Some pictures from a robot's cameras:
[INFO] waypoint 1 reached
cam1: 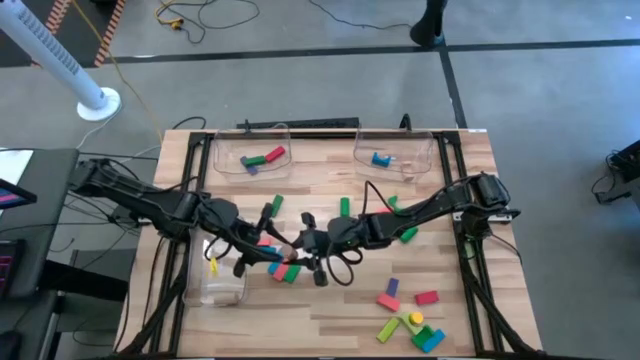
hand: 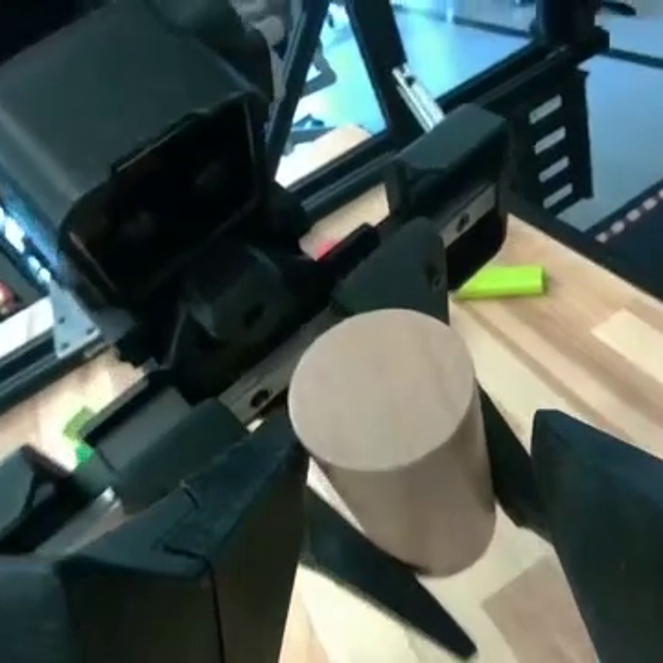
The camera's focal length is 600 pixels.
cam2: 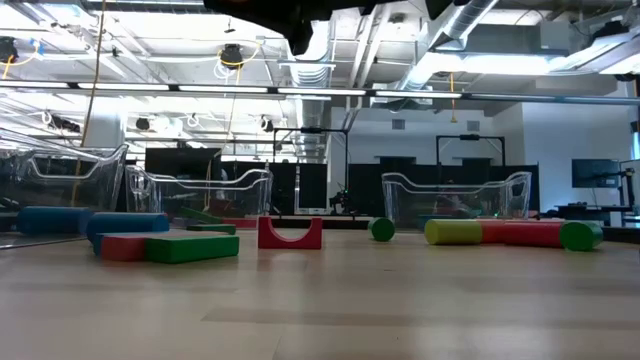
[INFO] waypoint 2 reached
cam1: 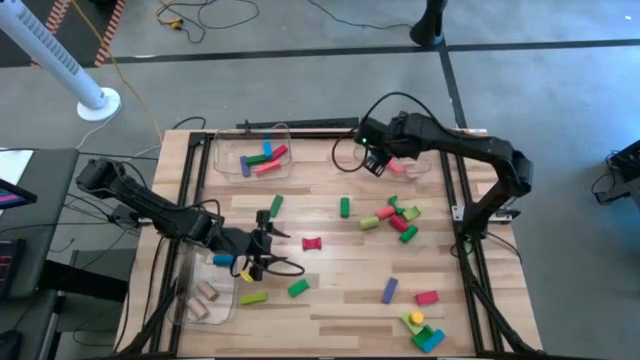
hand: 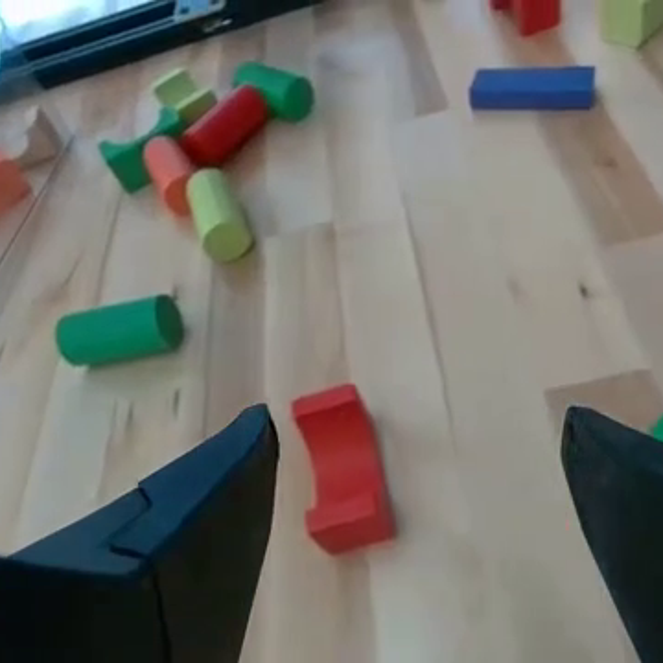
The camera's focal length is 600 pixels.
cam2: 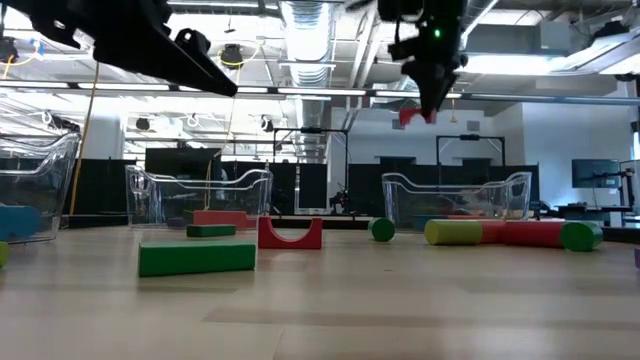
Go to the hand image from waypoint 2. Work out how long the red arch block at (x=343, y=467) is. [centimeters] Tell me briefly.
Somewhere around 6.7 cm.
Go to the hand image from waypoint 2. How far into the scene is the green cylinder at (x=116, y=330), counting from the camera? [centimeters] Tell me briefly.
Estimated at 31.8 cm.
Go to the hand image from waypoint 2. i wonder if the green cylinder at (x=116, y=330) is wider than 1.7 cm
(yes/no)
Yes.
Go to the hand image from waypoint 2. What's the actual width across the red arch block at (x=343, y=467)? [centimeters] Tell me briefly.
My estimate is 3.1 cm.
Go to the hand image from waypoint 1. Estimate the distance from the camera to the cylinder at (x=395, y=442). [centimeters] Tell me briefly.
I'd say 8.8 cm.
